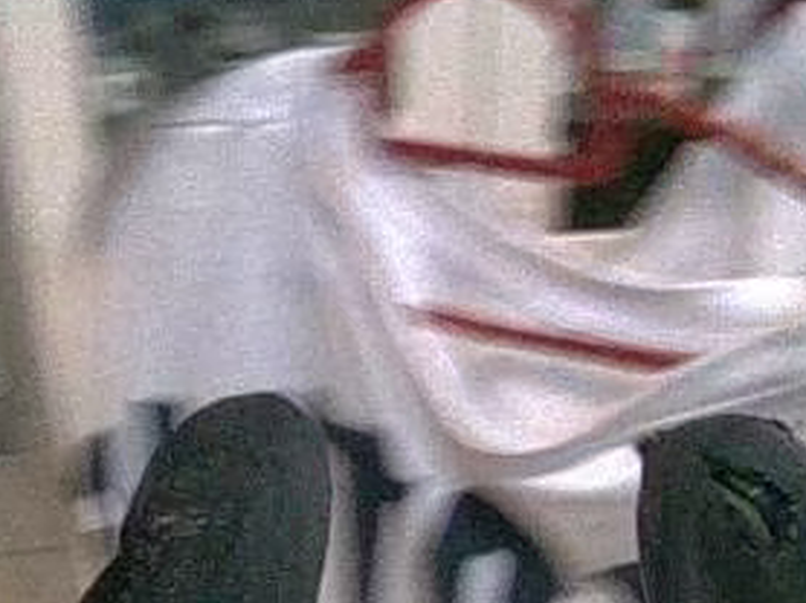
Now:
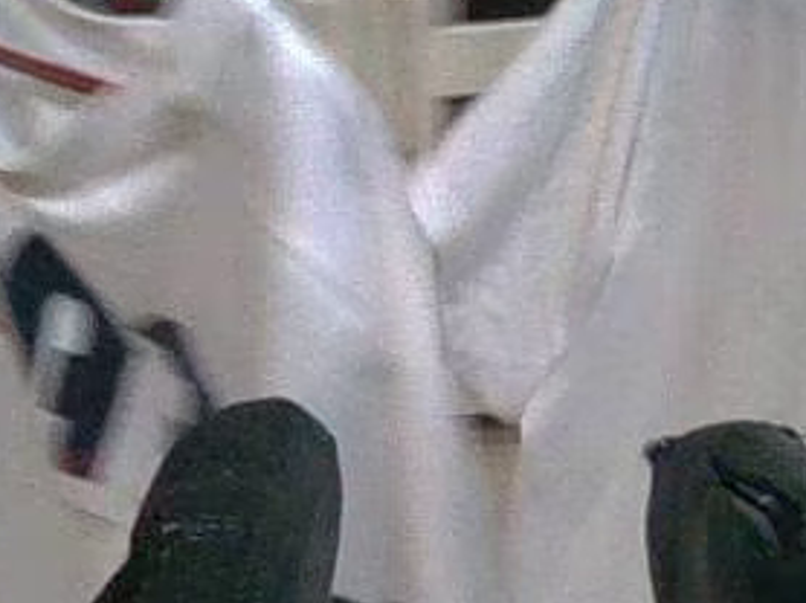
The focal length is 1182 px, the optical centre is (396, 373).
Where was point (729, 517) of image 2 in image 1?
on the gripper
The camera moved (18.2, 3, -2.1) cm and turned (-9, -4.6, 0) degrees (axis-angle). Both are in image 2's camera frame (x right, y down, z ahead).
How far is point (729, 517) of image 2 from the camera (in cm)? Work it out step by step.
Match in image 1: it moves with the camera, so can't triangulate
Estimated depth ≈ 8.2 cm
